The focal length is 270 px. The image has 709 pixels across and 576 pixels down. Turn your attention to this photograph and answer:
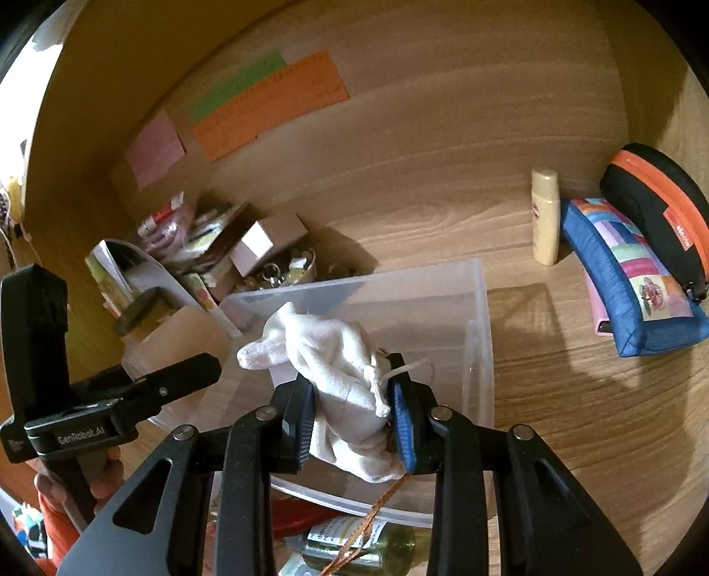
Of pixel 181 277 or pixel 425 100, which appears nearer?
pixel 425 100

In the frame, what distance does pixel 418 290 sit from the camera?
20.4 centimetres

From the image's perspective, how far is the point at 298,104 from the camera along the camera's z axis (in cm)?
23.9

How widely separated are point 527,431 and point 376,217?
0.282 m

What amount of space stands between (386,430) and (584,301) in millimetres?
230

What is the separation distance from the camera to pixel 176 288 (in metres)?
0.293

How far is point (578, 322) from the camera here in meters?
0.177

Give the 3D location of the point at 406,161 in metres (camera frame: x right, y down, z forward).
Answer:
(0.059, -0.140, 0.259)

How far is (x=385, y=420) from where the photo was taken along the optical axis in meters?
0.094

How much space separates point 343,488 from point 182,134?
44.0cm

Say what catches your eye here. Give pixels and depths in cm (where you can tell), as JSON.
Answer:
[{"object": "blue patchwork pouch", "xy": [629, 283]}, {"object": "white cloth pouch", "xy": [336, 363], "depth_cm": 9.7}, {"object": "green bottle", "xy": [354, 545]}, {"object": "cream bottle", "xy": [546, 217], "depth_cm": 20.6}, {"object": "black-and-orange case", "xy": [660, 208]}]

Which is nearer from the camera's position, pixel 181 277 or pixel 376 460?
pixel 376 460

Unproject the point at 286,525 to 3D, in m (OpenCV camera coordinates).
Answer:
(-0.038, 0.140, 0.119)

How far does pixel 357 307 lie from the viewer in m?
0.233

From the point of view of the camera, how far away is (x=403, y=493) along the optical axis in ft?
0.446

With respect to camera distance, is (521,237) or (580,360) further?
(521,237)

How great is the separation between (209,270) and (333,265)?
0.157m

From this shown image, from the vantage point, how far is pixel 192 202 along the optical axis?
307mm
